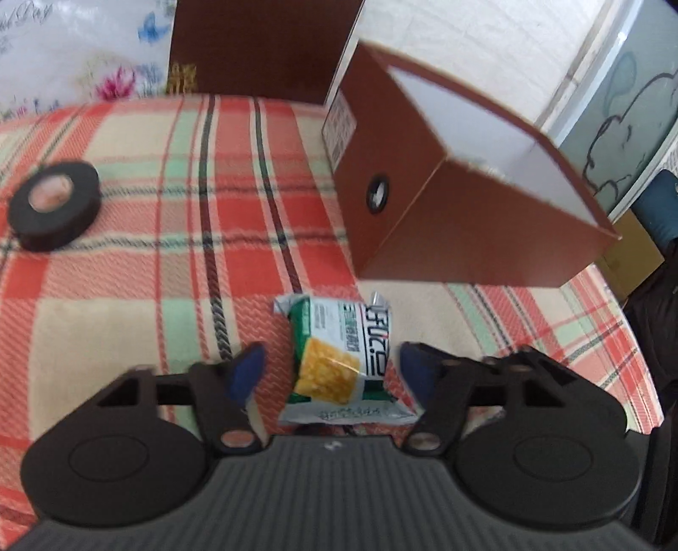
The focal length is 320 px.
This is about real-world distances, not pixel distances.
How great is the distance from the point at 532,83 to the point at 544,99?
0.222 feet

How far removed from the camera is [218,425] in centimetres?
6.4

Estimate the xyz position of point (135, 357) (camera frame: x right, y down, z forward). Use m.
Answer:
(-0.097, 0.041, 0.131)

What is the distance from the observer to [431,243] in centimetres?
18.1

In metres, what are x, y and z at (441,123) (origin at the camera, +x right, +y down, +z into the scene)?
(0.122, -0.165, 0.305)

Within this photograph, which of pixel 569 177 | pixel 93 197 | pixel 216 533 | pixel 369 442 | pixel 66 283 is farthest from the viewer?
pixel 569 177

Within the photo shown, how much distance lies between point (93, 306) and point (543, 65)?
0.740 m

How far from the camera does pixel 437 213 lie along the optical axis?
0.515 ft

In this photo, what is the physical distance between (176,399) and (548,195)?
0.426 m

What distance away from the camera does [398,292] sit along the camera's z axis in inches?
8.47

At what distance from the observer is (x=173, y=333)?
5.78 inches

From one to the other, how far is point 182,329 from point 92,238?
93mm

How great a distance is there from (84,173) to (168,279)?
0.361ft

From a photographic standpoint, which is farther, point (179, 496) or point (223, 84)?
point (223, 84)

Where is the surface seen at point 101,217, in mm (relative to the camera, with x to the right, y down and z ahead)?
(-156, -38, 170)

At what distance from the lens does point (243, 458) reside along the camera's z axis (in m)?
0.055

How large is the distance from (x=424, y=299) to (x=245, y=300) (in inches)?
4.88

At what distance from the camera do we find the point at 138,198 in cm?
18.9

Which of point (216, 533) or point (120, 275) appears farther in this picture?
point (120, 275)

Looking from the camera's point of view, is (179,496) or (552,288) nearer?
(179,496)

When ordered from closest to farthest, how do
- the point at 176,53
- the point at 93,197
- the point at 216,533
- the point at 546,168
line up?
1. the point at 216,533
2. the point at 93,197
3. the point at 176,53
4. the point at 546,168

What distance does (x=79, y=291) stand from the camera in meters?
0.137

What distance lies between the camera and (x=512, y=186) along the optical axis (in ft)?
0.456
